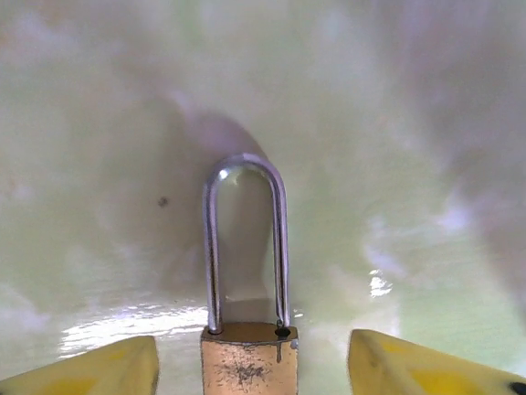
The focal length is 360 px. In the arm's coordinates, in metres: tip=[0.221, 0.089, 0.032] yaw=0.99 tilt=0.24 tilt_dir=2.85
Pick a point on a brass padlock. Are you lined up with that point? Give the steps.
Brass padlock: pixel (251, 370)
Spot straight below the gripper: (256, 317)
Offset right in the image: about -0.001 m
Offset up in the image: about -0.014 m
Image right, in the arm's axes = (cos(yaw), sin(yaw)) = (cos(0.99), sin(0.99)) = (0.549, 0.836)
Image up, in the arm's axes = (-sin(yaw), cos(yaw)) = (-0.836, 0.549)
Move = offset right * image right + offset up * image up = -0.001 * (0.549, 0.836) + (-0.014) * (-0.836, 0.549) = (0.011, -0.009) m
Target = tip + move = (0.221, 0.089) + (0.011, -0.009) = (0.232, 0.080) m
Distance to move = sqrt(0.011^2 + (-0.009)^2) = 0.014 m
Lined up (within 0.02 m)? 0.014 < 0.02, so yes
